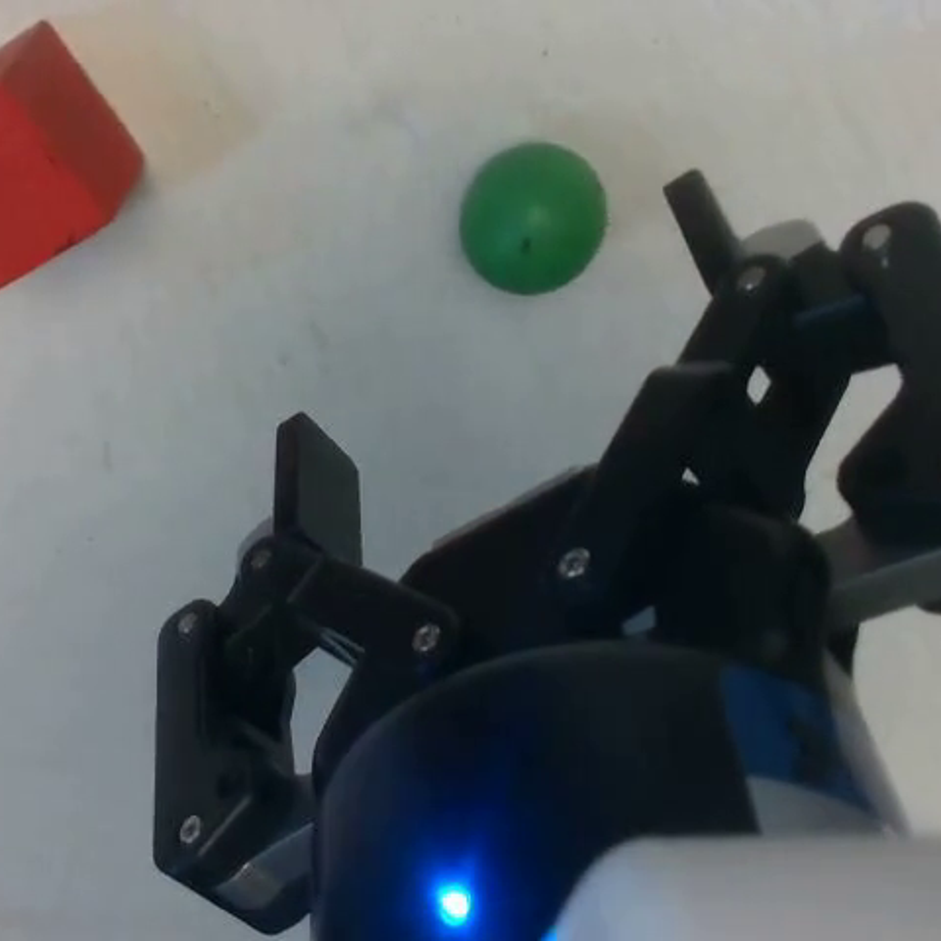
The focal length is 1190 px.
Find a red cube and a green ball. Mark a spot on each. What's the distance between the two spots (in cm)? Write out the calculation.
Red cube: pixel (8, 159), depth ~ 32.8 cm
Green ball: pixel (530, 218), depth ~ 34.1 cm
Offset across the image ~ 14.5 cm
Depth offset = 34.1 - 32.8 = 1.3 cm
Distance = sqrt(offset across the image**2 + depth offset**2) = sqrt(14.5**2 + 1.3**2) = 14.6 cm
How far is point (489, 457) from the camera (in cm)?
44.3
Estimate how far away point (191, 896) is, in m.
0.638
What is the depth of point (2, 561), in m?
0.492
